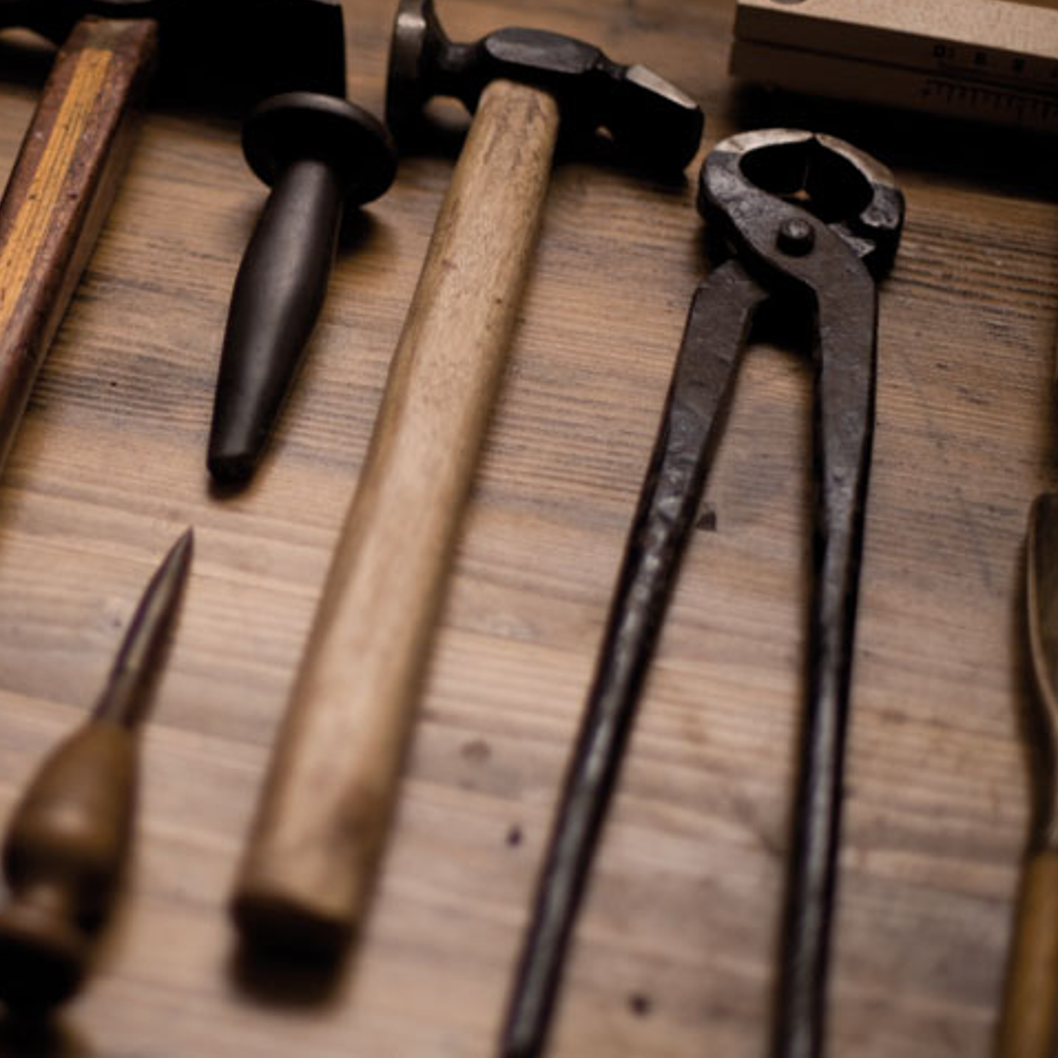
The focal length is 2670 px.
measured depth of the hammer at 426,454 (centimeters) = 67.7
